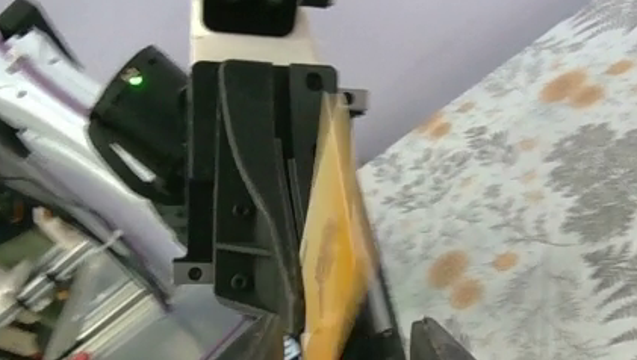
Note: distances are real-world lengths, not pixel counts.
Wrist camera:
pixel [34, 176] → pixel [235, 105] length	59.0 cm
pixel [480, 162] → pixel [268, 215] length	41.9 cm
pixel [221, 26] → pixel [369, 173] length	47.0 cm
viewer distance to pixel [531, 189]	53.6 cm
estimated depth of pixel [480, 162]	61.7 cm
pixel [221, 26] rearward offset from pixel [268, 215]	6.2 cm
